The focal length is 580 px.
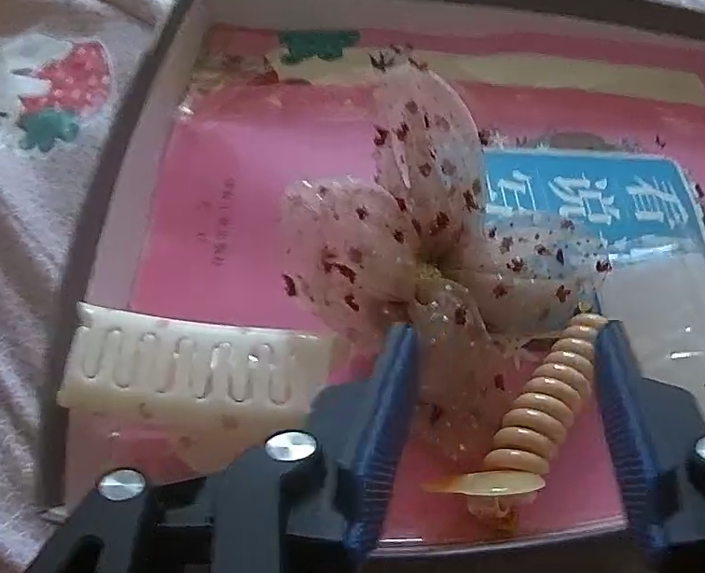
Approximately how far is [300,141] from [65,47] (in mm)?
139

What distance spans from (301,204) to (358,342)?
0.126 ft

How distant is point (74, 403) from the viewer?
0.427ft

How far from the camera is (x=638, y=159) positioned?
21.8 cm

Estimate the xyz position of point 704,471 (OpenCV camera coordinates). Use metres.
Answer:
(0.048, 0.028, 0.068)

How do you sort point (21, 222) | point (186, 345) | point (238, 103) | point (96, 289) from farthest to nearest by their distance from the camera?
point (238, 103) → point (21, 222) → point (96, 289) → point (186, 345)

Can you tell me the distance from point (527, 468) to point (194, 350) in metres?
0.09

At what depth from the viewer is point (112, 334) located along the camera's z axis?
0.14 meters

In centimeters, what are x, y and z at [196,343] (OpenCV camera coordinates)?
(-3.9, 1.4, 13.7)

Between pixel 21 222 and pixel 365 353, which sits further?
pixel 21 222

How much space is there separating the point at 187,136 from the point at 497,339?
0.457 ft

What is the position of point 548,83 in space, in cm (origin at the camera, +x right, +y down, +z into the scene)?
(8.8, -9.3, 24.0)

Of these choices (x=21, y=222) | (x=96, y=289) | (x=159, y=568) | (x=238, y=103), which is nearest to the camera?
(x=159, y=568)

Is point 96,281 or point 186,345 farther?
point 96,281

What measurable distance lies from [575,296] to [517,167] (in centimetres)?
6.7

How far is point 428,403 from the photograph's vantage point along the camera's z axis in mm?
157

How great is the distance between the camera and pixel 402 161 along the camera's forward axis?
0.17 m

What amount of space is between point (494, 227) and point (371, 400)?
93 millimetres

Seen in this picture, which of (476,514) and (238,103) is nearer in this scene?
(476,514)

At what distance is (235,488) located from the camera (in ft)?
0.25

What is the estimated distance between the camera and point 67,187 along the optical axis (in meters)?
0.20

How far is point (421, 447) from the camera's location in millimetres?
160

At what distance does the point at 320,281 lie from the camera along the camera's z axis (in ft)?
0.49
